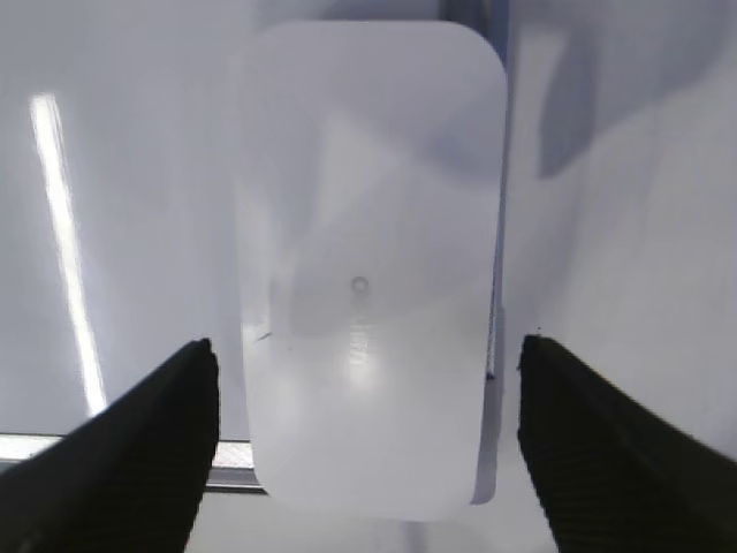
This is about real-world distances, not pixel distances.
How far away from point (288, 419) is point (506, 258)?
0.084 m

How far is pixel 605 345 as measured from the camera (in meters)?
0.190

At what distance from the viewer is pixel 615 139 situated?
0.552ft

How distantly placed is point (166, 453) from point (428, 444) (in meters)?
0.089

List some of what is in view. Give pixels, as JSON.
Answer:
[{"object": "eraser", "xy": [369, 254]}]

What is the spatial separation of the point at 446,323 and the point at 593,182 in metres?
0.066

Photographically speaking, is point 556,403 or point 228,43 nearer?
point 556,403

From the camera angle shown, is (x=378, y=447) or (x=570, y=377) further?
(x=378, y=447)

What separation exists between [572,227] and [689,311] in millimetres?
48

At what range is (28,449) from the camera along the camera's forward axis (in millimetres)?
213

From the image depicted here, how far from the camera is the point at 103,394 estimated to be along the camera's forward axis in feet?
0.692

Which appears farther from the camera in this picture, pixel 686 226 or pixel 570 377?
pixel 686 226

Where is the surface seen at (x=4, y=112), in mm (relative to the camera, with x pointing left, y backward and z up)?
(118, -183, 46)

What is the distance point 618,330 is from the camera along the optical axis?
188 mm

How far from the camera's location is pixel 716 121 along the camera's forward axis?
16.4cm

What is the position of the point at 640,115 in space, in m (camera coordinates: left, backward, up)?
(-0.078, -0.166, 0.041)

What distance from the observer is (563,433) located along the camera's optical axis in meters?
0.097

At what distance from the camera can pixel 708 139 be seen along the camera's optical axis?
6.55 inches
